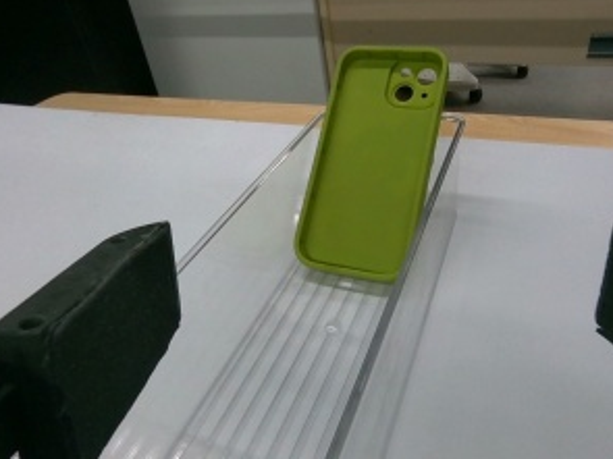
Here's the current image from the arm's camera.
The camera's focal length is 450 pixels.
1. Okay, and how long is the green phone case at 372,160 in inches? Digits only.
6.0
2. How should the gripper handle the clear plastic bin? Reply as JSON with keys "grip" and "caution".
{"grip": "close gently on the side walls", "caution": "rigid clear plastic may crack or slip, so keep the force low and move slowly"}
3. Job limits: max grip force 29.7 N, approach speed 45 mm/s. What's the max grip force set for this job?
29.7 N
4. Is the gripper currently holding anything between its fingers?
No, the fingers are open with nothing gripped between them.
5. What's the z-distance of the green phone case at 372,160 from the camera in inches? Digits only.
11.5
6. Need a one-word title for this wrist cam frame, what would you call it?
Workbench
